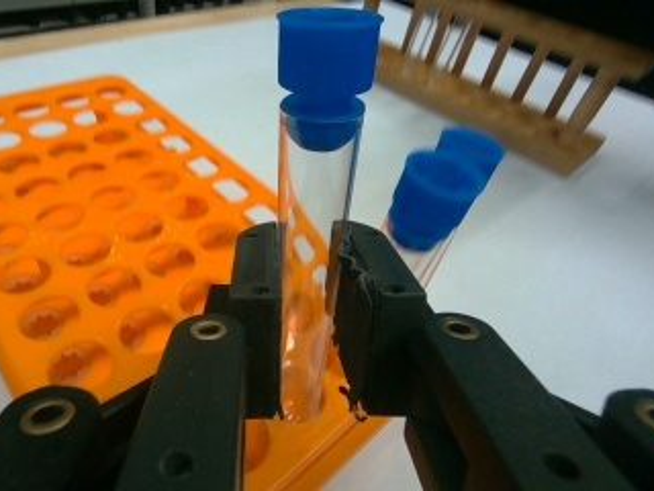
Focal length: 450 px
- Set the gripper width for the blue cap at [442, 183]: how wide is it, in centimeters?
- Approximately 1.5 centimeters.
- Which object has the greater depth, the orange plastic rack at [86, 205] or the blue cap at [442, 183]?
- The orange plastic rack, I'd say.
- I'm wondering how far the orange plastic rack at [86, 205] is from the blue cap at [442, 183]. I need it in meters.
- That's roughly 0.142 meters.
